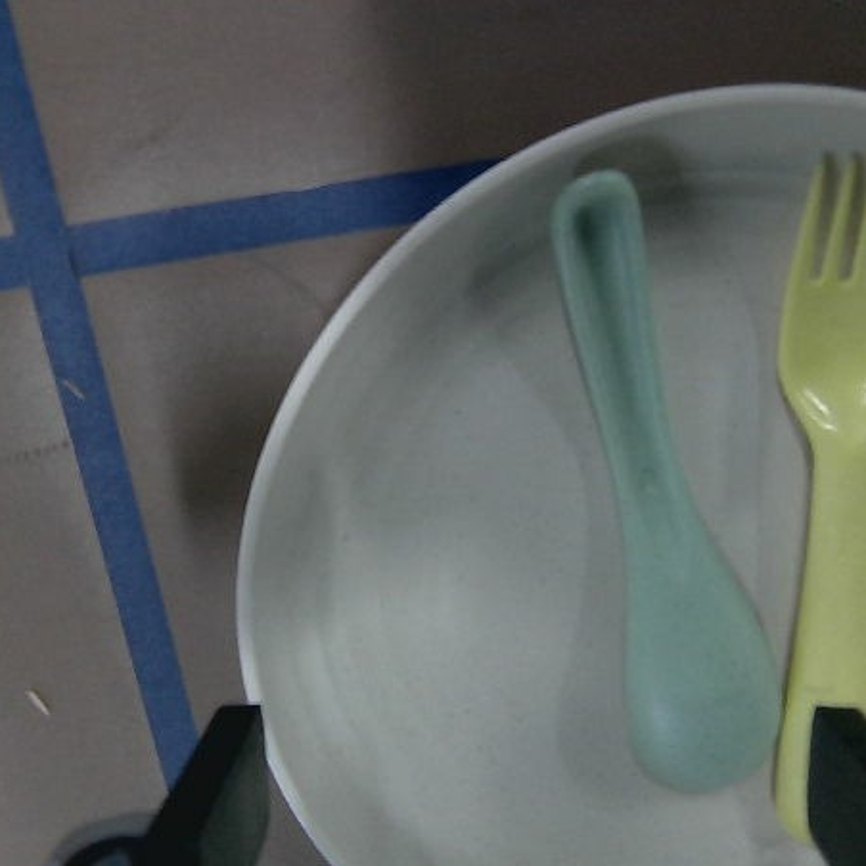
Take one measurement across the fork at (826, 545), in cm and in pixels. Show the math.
True size ≈ 15.8 cm
Endpoints: (804, 841), (857, 158)
Size in pixels = √((857 − 804)² + (841 − 158)²) = 685 px
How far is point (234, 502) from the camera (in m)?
0.188
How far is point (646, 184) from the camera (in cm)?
17.4
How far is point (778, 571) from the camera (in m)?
0.207
